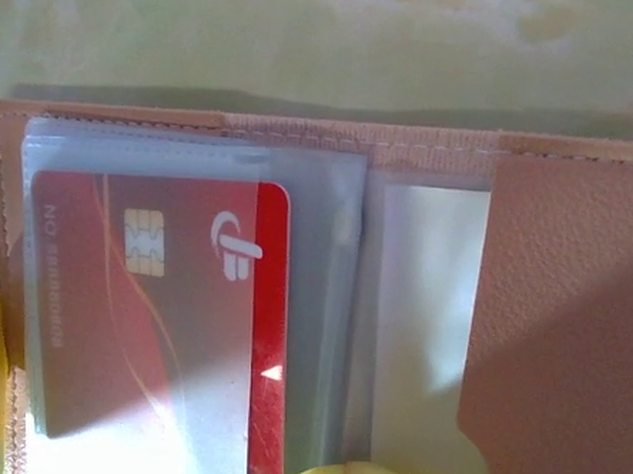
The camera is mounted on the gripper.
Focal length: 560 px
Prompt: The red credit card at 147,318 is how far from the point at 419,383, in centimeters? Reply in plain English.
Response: The distance separating the point at 419,383 and the red credit card at 147,318 is roughly 4.7 cm.

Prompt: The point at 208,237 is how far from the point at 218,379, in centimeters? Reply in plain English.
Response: The distance separating the point at 218,379 and the point at 208,237 is roughly 2.4 cm.

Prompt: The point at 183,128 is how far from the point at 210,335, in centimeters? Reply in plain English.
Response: The distance separating the point at 210,335 and the point at 183,128 is roughly 3.5 cm.

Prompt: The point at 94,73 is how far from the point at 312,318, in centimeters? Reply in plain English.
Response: The distance separating the point at 312,318 and the point at 94,73 is roughly 6.6 cm.

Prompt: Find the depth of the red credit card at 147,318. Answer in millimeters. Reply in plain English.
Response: Along the camera's viewing axis, the red credit card at 147,318 is 95 mm out.

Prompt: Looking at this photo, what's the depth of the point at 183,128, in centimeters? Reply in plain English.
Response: The distance from the camera to the point at 183,128 is 9.6 cm.

